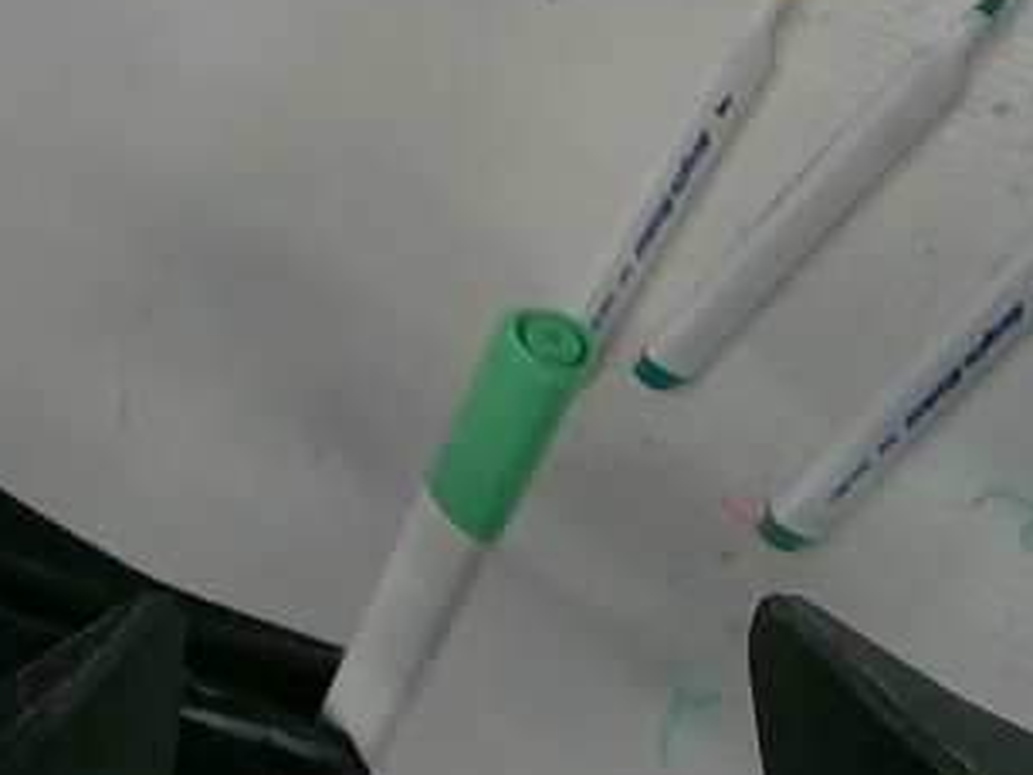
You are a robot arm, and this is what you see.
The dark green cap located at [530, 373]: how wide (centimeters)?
Around 1.1 centimeters across.

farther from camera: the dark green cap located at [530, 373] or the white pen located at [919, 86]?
The white pen is farther.

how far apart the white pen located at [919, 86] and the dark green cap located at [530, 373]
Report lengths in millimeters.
Looks like 152 millimeters.

